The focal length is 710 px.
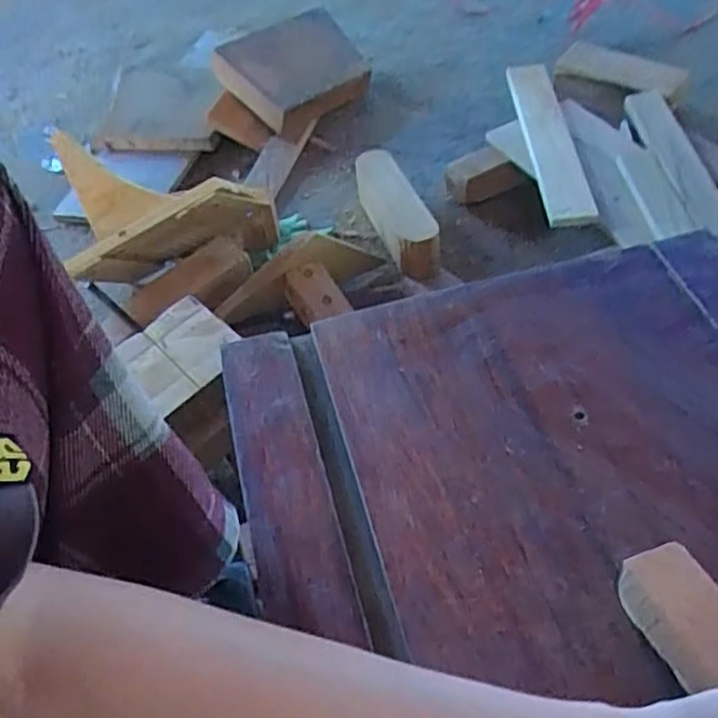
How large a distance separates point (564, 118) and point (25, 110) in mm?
871

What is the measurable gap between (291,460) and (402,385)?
0.316ft

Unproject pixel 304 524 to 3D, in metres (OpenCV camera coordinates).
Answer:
(-0.034, 0.102, 0.436)

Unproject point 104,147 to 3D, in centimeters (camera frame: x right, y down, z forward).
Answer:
(-36.8, -30.5, 102.0)

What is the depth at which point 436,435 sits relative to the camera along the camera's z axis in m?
0.47

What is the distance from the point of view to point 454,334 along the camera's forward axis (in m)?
0.53

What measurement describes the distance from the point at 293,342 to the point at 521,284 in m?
0.19

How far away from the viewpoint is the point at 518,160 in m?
0.89

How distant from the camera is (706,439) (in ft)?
1.50

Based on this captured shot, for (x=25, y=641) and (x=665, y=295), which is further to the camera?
(x=665, y=295)

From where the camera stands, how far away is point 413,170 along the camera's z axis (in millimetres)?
976

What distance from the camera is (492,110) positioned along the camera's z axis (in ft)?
3.47

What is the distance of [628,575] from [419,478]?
13.9cm

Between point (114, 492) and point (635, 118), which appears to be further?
point (635, 118)

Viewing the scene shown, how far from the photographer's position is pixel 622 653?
1.238 feet

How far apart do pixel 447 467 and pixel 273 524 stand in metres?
0.12

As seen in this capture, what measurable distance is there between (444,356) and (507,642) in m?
0.21

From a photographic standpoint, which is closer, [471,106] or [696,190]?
[696,190]

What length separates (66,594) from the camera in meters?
0.22

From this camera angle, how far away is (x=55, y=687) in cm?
21.3

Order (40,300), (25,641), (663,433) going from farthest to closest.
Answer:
(663,433), (40,300), (25,641)

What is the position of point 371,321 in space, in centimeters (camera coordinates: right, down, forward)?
(1.0, -2.9, 55.1)

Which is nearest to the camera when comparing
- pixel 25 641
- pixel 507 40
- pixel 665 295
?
pixel 25 641
